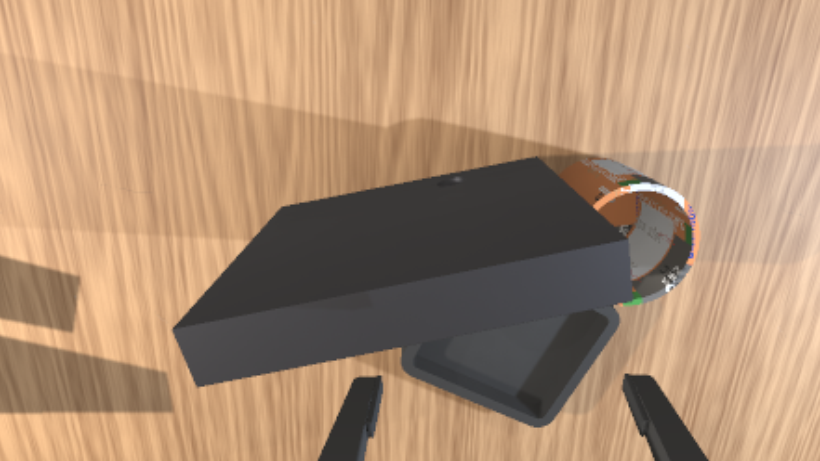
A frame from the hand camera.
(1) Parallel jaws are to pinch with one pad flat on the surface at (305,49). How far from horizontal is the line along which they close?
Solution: 90 degrees.
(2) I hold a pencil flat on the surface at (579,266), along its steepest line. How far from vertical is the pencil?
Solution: 90 degrees.
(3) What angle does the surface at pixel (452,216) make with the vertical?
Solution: 0 degrees.
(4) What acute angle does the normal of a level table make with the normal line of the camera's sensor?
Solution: 18 degrees.
